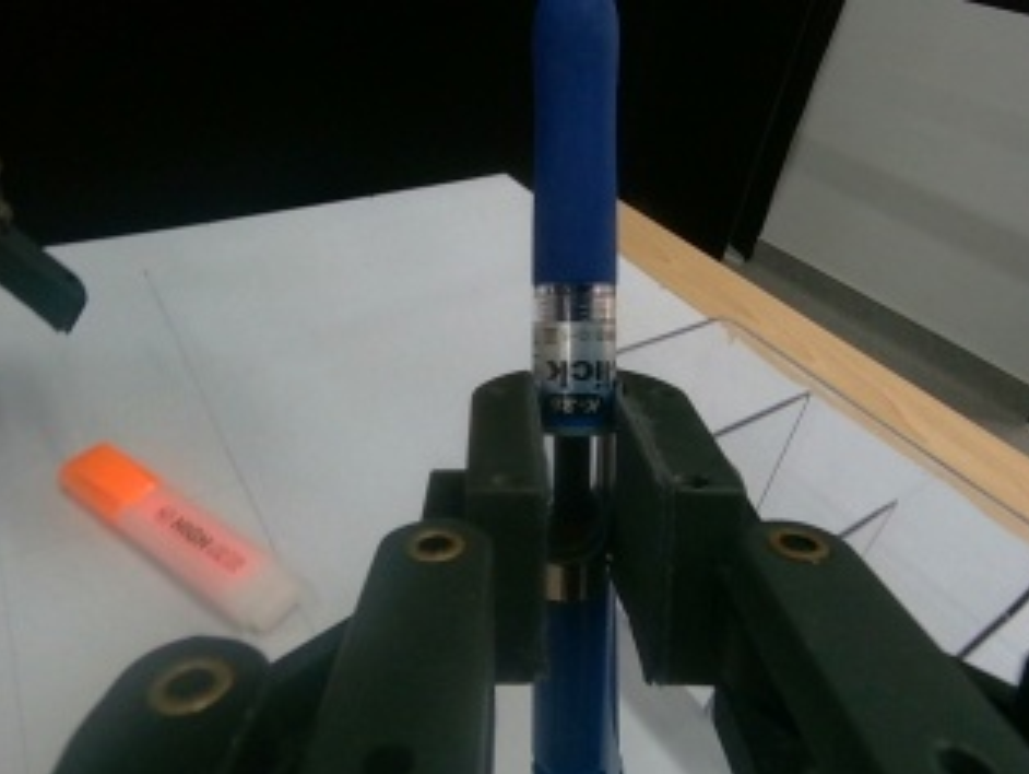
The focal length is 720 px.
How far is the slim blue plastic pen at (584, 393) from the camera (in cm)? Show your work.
Real size ~ 1.0 cm
Opposite edges: (539, 393), (614, 393)
Size in pixels = 614 - 539 = 75 px
Distance from the camera = focal length * real size / size in pixels = 720 * 1.0 / 75 = 9.6 cm
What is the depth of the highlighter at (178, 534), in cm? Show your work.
Real size ~ 2.3 cm
Opposite edges: (159, 561), (198, 509)
Size in pixels = sqrt((198 - 159)**2 + (561 - 509)**2) = 65 px
Distance from the camera = focal length * real size / size in pixels = 720 * 2.3 / 65 = 25.5 cm
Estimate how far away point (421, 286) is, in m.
0.455
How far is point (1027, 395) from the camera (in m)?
1.474
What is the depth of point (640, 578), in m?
0.082
